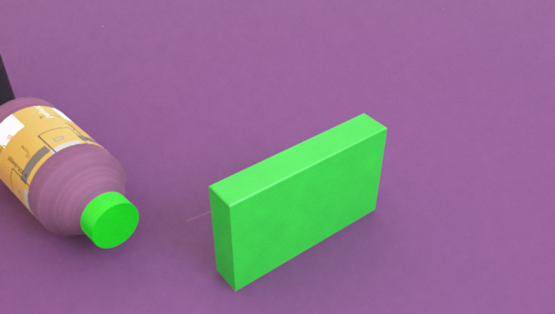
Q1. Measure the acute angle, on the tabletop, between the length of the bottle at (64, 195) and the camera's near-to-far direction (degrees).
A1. 44°.

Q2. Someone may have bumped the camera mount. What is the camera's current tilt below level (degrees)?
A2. 39°.

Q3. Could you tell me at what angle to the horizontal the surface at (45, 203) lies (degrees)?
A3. 70°.

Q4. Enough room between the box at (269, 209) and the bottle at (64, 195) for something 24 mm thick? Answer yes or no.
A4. Yes.

